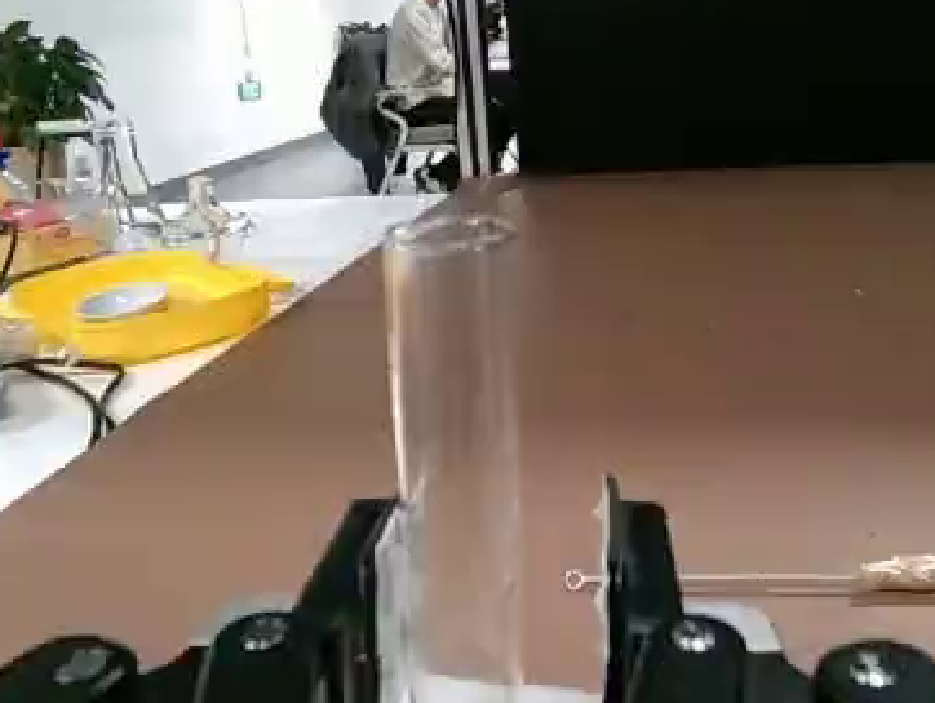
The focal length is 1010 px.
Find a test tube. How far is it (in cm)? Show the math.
Pixel: (448, 559)
Edges: (399, 510), (517, 510)
Apparent size = 517 - 399 = 118 px
Real size ≈ 1.9 cm
Distance = focal length * real size / apparent size = 1010 * 1.9 / 118 = 16.3 cm
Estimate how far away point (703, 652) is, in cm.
10.3
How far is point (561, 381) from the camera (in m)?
0.577
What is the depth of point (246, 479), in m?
0.477
